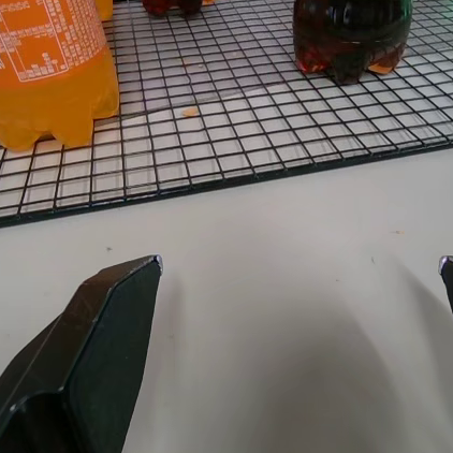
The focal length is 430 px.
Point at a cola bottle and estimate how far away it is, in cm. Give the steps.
Position in the image: (349, 32)
Edges: (294, 37), (407, 37)
Size in the image = 407 - 294 = 113 px
True size ≈ 5.7 cm
Distance = focal length * true size / size in the image = 430 * 5.7 / 113 = 21.7 cm
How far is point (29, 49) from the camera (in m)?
0.159
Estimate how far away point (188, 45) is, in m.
0.272
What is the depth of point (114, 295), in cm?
7.5
